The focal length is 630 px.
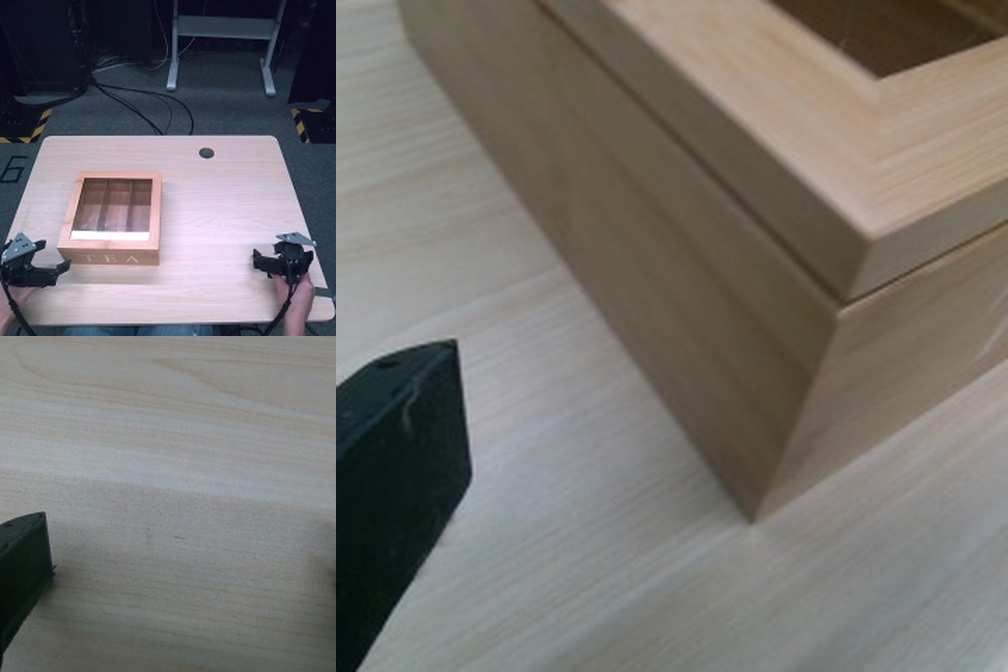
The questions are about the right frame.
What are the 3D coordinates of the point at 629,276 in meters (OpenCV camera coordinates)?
(-0.009, -0.013, 0.140)

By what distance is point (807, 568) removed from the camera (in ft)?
0.434

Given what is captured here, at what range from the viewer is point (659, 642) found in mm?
123

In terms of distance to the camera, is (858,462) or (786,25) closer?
(786,25)

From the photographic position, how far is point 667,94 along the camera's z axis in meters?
0.095

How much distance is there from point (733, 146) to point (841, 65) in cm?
2.2

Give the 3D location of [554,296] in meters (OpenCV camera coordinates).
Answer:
(-0.032, -0.011, 0.175)

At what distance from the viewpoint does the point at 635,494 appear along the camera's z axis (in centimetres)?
14.1

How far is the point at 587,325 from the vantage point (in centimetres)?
16.9

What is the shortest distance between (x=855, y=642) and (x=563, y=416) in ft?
0.265

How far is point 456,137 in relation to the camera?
0.707 ft

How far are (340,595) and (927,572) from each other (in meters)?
0.114

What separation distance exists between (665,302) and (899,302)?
2.07 inches

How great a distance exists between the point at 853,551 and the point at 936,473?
0.030 m

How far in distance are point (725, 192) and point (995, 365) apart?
0.111 m

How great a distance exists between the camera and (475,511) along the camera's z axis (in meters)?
0.137

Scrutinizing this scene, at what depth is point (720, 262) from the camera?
0.336 ft

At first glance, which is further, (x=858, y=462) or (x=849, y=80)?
(x=858, y=462)

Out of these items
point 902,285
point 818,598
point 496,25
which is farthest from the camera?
point 496,25

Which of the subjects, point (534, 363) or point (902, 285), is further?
point (534, 363)

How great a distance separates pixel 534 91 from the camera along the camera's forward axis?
0.146 meters

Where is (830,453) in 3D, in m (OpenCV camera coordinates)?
(0.033, 0.024, 0.128)

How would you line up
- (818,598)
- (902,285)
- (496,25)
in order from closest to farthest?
(902,285) < (818,598) < (496,25)
